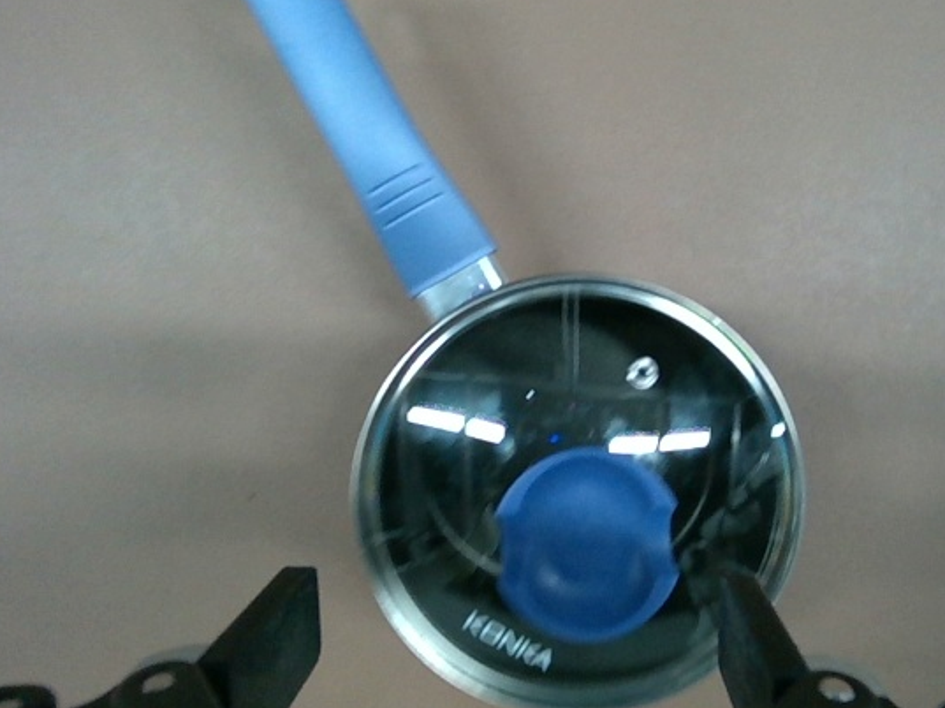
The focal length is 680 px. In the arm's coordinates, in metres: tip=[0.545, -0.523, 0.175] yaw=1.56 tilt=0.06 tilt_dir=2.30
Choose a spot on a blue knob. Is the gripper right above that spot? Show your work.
Blue knob: pixel (583, 541)
Going straight down, the gripper lands at: (523, 547)
Offset right in the picture ≈ 0.019 m
Offset up in the picture ≈ 0.001 m
Picture right, in the arm's axes = (cos(yaw), sin(yaw)) = (cos(1.56), sin(1.56)) = (0.011, 1.000)
Picture up, in the arm's axes = (-sin(yaw), cos(yaw)) = (-1.000, 0.011)
Move = offset right · picture right + offset up · picture up = 0.019 · (0.011, 1.000) + 0.001 · (-1.000, 0.011) = (-0.001, 0.019) m
New position = tip + move = (0.545, -0.523) + (-0.001, 0.019) = (0.544, -0.504) m
Distance to move = √((-0.001)² + 0.019²) = 0.019 m
Lined up (within 0.02 m)? 0.019 < 0.02, so yes
